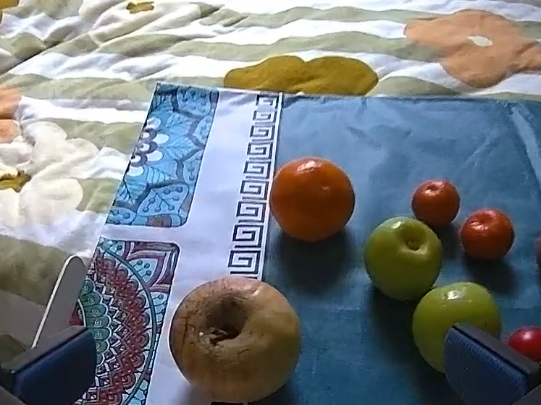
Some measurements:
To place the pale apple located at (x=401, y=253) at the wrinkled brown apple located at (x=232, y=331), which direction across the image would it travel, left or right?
Left
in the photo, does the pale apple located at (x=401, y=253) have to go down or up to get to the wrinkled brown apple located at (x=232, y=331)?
Down
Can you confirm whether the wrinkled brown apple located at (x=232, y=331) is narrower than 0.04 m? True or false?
False
